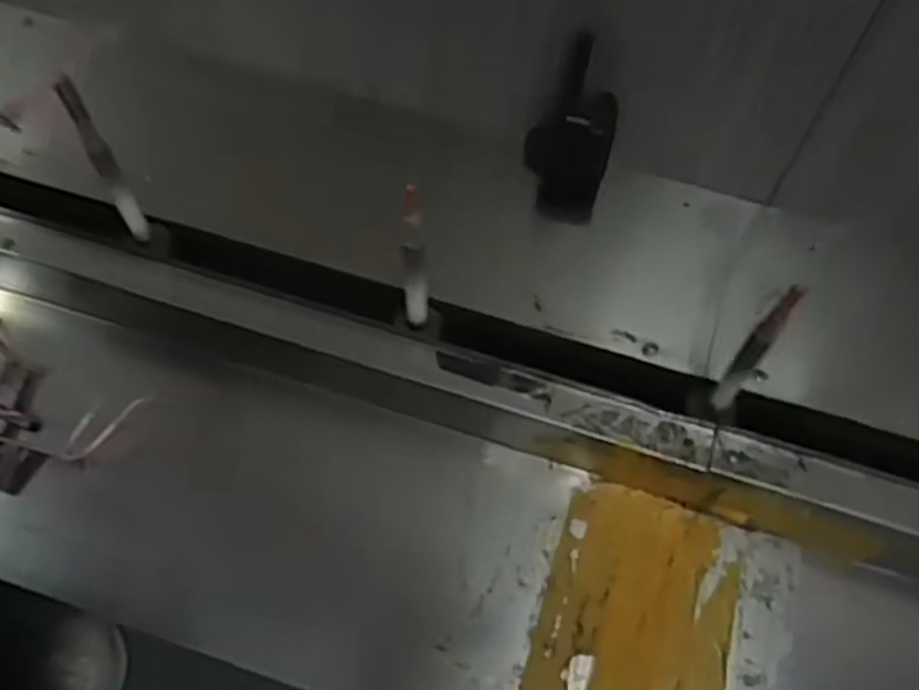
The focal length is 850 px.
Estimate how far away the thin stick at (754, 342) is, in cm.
60.4
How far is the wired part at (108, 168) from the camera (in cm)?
68.4
